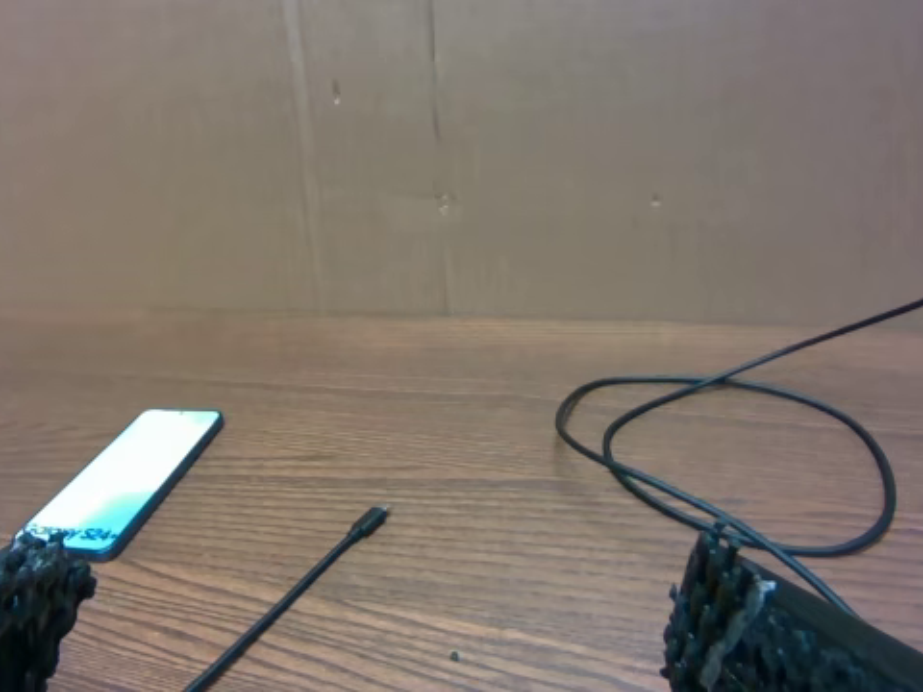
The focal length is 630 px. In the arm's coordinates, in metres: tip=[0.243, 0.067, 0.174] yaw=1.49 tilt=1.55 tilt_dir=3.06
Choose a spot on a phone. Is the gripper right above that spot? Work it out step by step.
Phone: at (110, 498)
Going straight down, the gripper lands: below the picture
Offset right in the picture ≈ -0.201 m
Offset up in the picture ≈ 0.257 m
Picture right, in the arm's axes = (cos(yaw), sin(yaw)) = (cos(1.49), sin(1.49)) = (0.081, 0.997)
Picture up, in the arm's axes = (-sin(yaw), cos(yaw)) = (-0.997, 0.081)
Move = offset right × picture right + offset up × picture up = -0.201 × (0.081, 0.997) + 0.257 × (-0.997, 0.081) = (-0.273, -0.180) m
Target = tip + move = (0.243, 0.067) + (-0.273, -0.180) = (-0.030, -0.113) m
Length of the move = √((-0.273)² + (-0.180)²) = 0.327 m
Lined up (within 0.02 m)? 0.327 ≥ 0.02, so no
